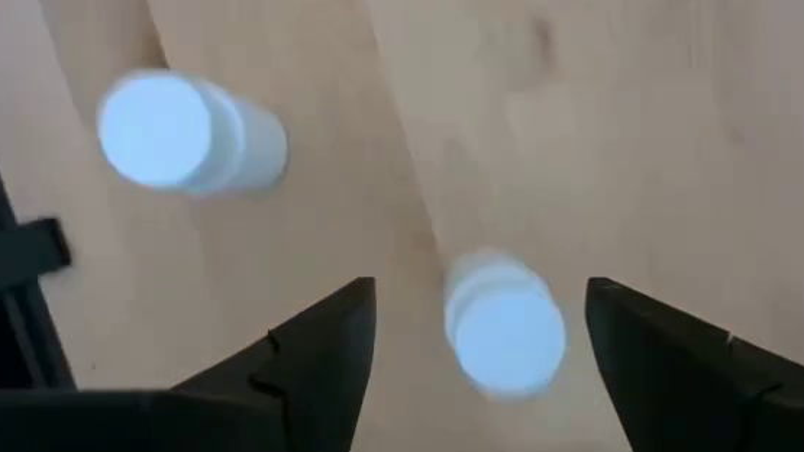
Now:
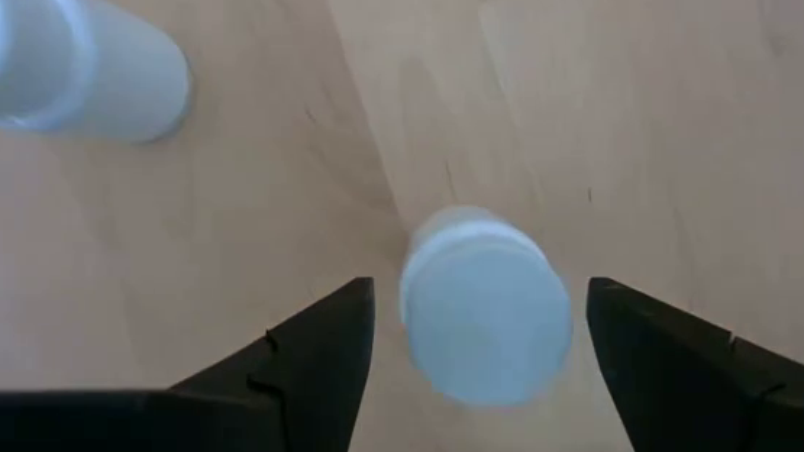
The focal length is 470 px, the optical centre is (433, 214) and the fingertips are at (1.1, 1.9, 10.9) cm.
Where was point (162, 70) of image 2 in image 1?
[269, 140]
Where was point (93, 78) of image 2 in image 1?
[241, 161]
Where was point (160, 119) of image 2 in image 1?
[264, 177]
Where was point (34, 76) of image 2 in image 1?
[216, 165]
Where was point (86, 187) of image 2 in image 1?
[201, 226]
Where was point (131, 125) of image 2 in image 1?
[250, 184]
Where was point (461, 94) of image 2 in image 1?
[488, 165]
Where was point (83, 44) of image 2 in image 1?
[240, 141]
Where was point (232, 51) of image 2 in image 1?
[319, 124]
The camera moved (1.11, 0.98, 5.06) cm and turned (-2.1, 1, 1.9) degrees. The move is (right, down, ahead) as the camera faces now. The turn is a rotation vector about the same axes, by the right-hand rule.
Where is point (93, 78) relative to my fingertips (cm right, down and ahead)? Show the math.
Same point in image 1: (241, 161)
Lens distortion: small
Without the rotation = (241, 161) rotated by (2.1, -1, -1.9) degrees = (228, 150)
Disparity in x = 228 - 93 = 135 px
Pixels from centre = 228 - 433 = -205 px
Depth = (focal length * move right - pixels from centre * move ahead) / disparity = (470 * 1.11 - (-205) * 5.06) / 135 = (521.7 - (-1037.3)) / 135 = 1559 / 135 = 11.5 cm
Right of the camera = (x - centre x) * depth / focal length = (93 - 433) * 11.5 / 470 = -8.3 cm
Down from the camera = (y - centre y) * depth / focal length = (78 - 214) * 11.5 / 470 = -3.3 cm
From the fingertips = (right, down, depth) - fingertips = (-8.3, -3.3, 11.5) - (1.1, 1.9, 10.9) = (-9.4, -5.2, 0.6) cm
Is that point where the fingertips would close? no
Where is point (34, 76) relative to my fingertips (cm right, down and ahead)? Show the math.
Same point in image 1: (216, 165)
Lens distortion: small
Without the rotation = (216, 165) rotated by (2.1, -1, -1.9) degrees = (203, 154)
Disparity in x = 203 - 34 = 169 px
Pixels from centre = 203 - 433 = -230 px
Depth = (focal length * move right - pixels from centre * move ahead) / disparity = (470 * 1.11 - (-230) * 5.06) / 169 = (521.7 - (-1163.8)) / 169 = 1685.5 / 169 = 10.0 cm
Right of the camera: about -8.7 cm
Down from the camera: about -3.0 cm
From the fingertips = (right, down, depth) - fingertips = (-8.7, -3.0, 10.0) - (1.1, 1.9, 10.9) = (-9.8, -4.9, -0.9) cm
Is that point where the fingertips would close? no
